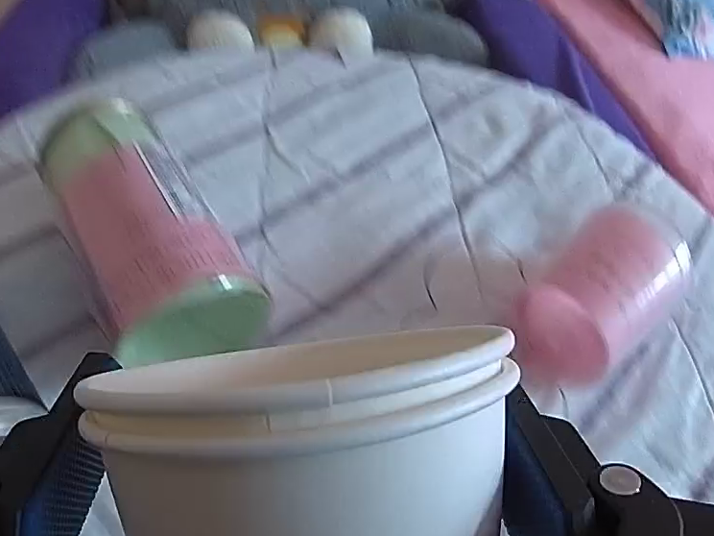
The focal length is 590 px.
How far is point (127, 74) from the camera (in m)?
0.427
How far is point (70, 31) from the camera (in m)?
0.838
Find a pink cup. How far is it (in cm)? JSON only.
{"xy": [619, 275], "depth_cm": 21.9}
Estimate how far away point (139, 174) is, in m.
0.245
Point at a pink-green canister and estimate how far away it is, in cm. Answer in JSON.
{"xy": [177, 288], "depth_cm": 20.6}
